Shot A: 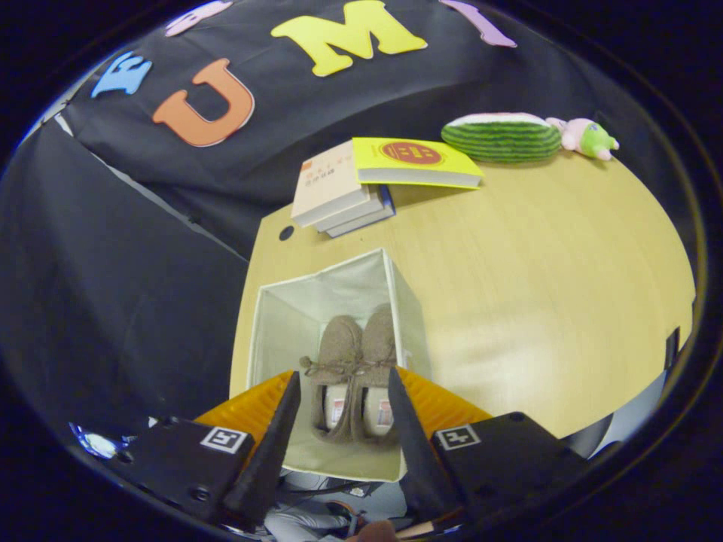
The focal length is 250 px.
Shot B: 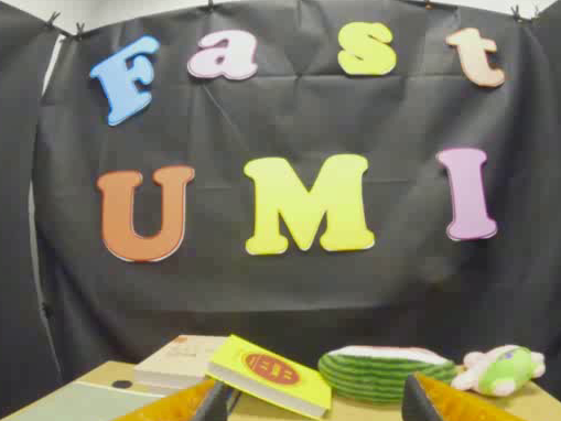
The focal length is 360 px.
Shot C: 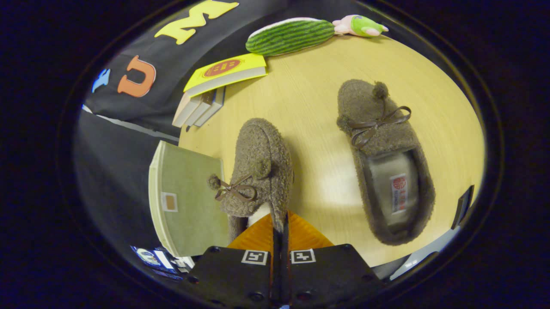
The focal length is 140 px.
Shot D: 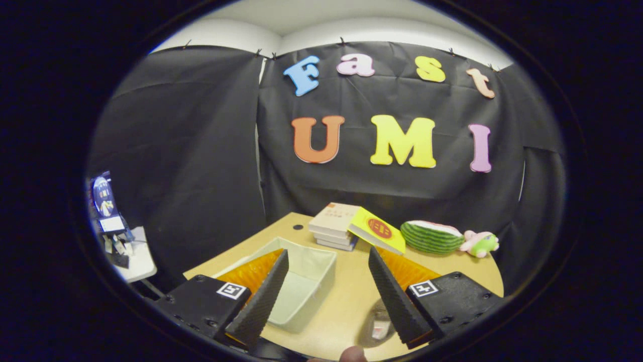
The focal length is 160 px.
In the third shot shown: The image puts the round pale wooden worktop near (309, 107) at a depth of 25.2 centimetres.
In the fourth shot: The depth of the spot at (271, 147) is 101.2 centimetres.
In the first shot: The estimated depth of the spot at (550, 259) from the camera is 32.4 centimetres.
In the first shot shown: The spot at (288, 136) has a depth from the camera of 61.8 centimetres.
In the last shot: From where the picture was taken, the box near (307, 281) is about 43.5 centimetres away.
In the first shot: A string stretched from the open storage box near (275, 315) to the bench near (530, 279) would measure 39.8 centimetres.
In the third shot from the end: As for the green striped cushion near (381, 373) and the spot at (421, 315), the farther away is the spot at (421, 315).
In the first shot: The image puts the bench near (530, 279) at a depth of 32.6 centimetres.
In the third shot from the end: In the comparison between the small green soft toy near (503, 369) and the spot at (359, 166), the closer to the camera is the small green soft toy near (503, 369).
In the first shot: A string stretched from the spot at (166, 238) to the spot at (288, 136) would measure 59.4 centimetres.
